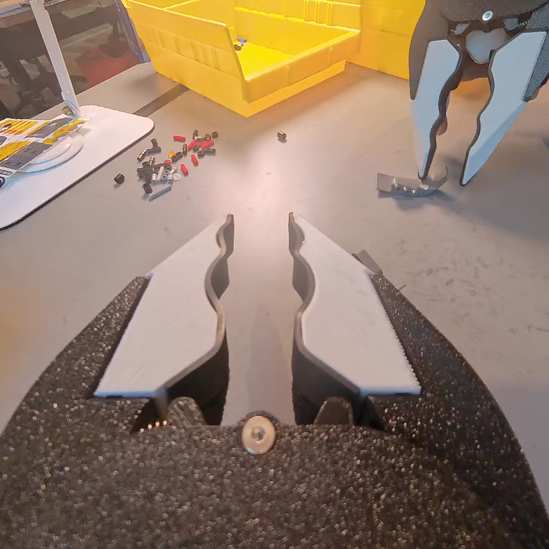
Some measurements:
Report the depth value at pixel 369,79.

398 mm

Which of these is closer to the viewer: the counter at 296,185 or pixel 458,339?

pixel 458,339

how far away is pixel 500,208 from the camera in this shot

242 mm

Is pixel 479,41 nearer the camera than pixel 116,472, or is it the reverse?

pixel 116,472

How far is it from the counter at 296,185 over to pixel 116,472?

262 mm

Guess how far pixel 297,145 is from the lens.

318 mm

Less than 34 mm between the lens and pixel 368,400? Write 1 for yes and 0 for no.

0

